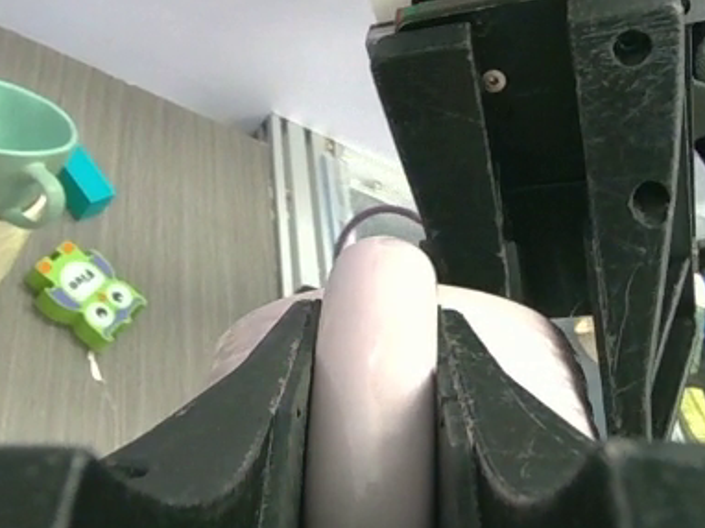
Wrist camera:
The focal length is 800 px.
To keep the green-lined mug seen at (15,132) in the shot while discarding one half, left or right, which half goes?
right
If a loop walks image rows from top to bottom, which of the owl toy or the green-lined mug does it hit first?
the green-lined mug
